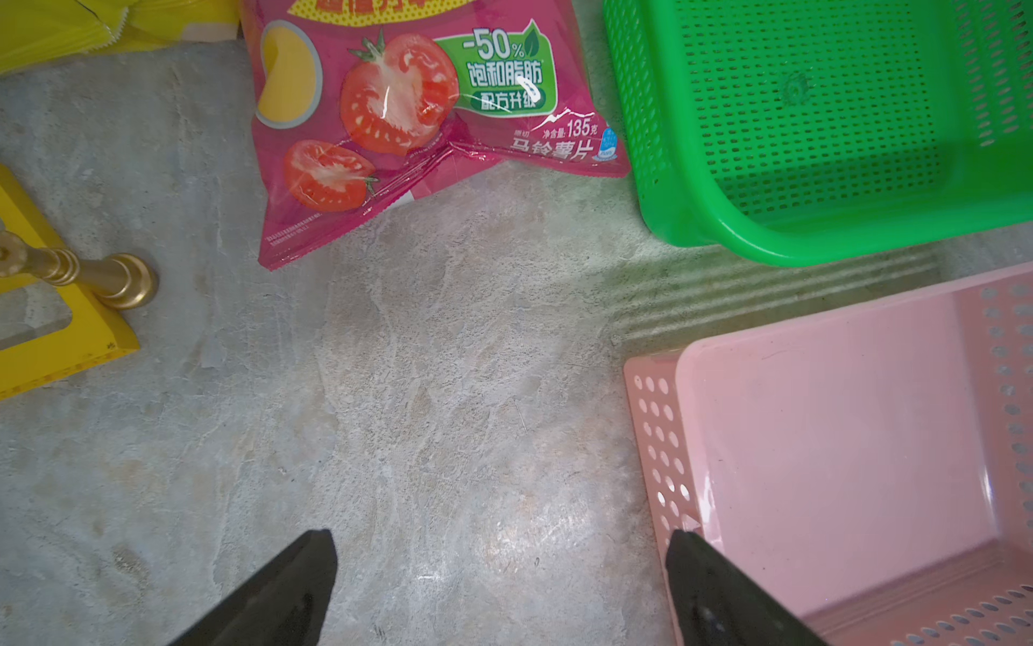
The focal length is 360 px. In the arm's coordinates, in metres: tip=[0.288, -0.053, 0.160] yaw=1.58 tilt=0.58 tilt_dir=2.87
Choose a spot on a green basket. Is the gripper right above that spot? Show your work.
Green basket: pixel (830, 126)
Where the gripper would land: (465, 436)
Offset right in the picture ≈ 0.301 m
Offset up in the picture ≈ 0.228 m
Picture right, in the arm's axes = (cos(yaw), sin(yaw)) = (cos(1.58), sin(1.58)) = (-0.009, 1.000)
Picture up, in the arm's axes = (-sin(yaw), cos(yaw)) = (-1.000, -0.009)
Move = offset right × picture right + offset up × picture up = 0.301 × (-0.009, 1.000) + 0.228 × (-1.000, -0.009) = (-0.231, 0.299) m
Goal = tip + move = (0.288, -0.053) + (-0.231, 0.299) = (0.057, 0.246) m
Length of the move = √((-0.231)² + 0.299²) = 0.378 m
Lined up (within 0.02 m)? 0.378 ≥ 0.02, so no
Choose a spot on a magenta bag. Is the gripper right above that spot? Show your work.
Magenta bag: pixel (403, 92)
Where the gripper would land: (465, 436)
Offset right in the picture ≈ -0.034 m
Offset up in the picture ≈ 0.155 m
Picture right, in the arm's axes = (cos(yaw), sin(yaw)) = (cos(1.58), sin(1.58)) = (-0.009, 1.000)
Picture up, in the arm's axes = (-sin(yaw), cos(yaw)) = (-1.000, -0.009)
Move = offset right × picture right + offset up × picture up = -0.034 × (-0.009, 1.000) + 0.155 × (-1.000, -0.009) = (-0.155, -0.035) m
Goal = tip + move = (0.288, -0.053) + (-0.155, -0.035) = (0.133, -0.088) m
Length of the move = √((-0.155)² + (-0.035)²) = 0.159 m
Lined up (within 0.02 m)? 0.159 ≥ 0.02, so no
